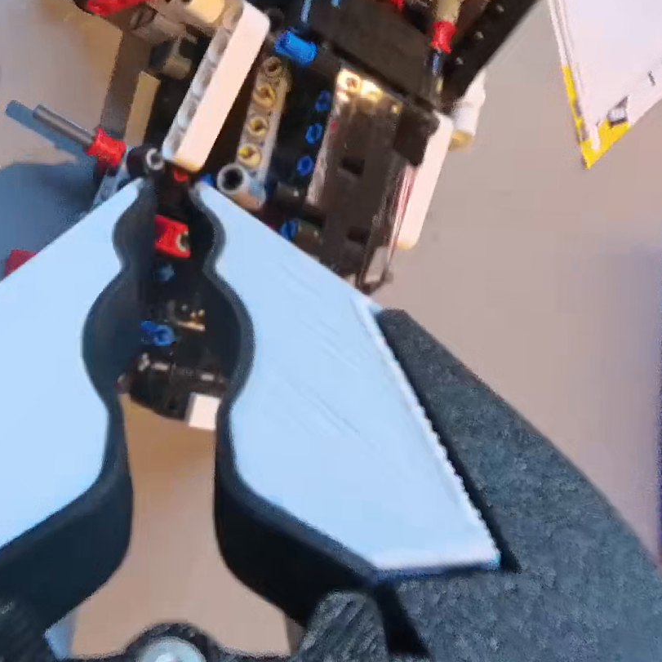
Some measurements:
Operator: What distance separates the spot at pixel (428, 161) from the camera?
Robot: About 190mm from the camera.
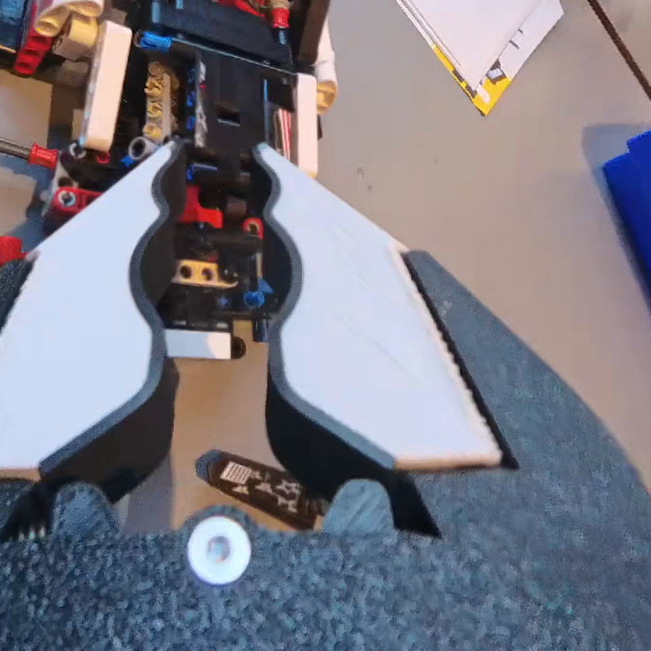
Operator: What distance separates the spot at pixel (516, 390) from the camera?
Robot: About 82mm from the camera.
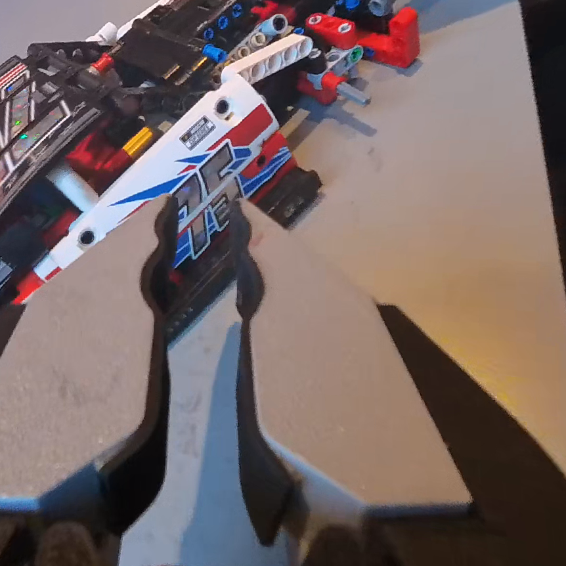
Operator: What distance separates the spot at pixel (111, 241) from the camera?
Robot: About 107mm from the camera.
